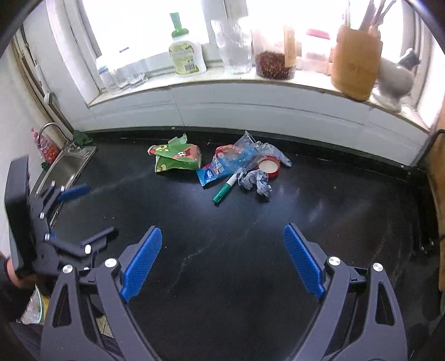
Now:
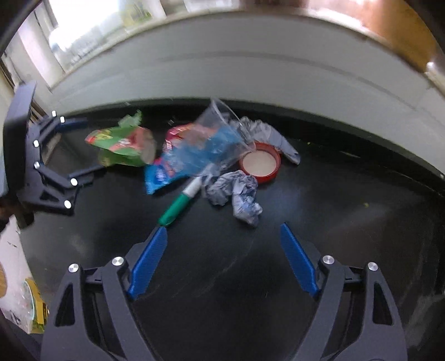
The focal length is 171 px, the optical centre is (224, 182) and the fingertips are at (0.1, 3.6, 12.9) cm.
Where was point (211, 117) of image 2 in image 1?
[241, 140]
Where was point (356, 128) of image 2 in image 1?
[325, 142]
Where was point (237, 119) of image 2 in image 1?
[255, 142]
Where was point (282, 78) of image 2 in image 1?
[279, 118]
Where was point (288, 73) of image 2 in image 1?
[282, 115]
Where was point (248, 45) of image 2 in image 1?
[261, 100]
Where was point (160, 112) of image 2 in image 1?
[200, 136]
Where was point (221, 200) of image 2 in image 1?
[249, 186]
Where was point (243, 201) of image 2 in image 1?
[262, 183]
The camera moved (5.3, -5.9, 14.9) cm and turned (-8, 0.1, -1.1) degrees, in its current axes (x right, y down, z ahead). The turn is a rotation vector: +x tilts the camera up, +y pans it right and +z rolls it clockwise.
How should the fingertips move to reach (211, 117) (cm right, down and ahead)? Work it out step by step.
Match in image 1: (241, 140)
Lens distortion: small
Without the rotation = (241, 140) rotated by (8, -0.1, 1.1) degrees = (243, 114)
Shift in x = 243 - 211 = 32 px
Pixels from centre = 243 - 224 = 19 px
Depth = (focal length × move right - pixels from centre × move ahead) / shift = (171 × 5.3 - 19 × 14.9) / 32 = (906.3 - 283.1) / 32 = 623.2 / 32 = 19.5 cm
Right of the camera ≈ -1.5 cm
Down from the camera ≈ -7.9 cm
Offset = (right, down, depth) - fingertips = (-1.5, -7.9, 19.5) - (0.1, 3.6, 12.9) = (-1.6, -11.5, 6.6) cm
Between the fingers? no
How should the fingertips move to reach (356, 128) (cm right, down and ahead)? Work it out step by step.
Match in image 1: (325, 142)
Lens distortion: too large to triangulate
Estimated depth ≈ 17.7 cm
Right of the camera ≈ 18.6 cm
Down from the camera ≈ -7.6 cm
Offset = (right, down, depth) - fingertips = (18.6, -7.6, 17.7) - (0.1, 3.6, 12.9) = (18.5, -11.2, 4.8) cm
Between the fingers? no
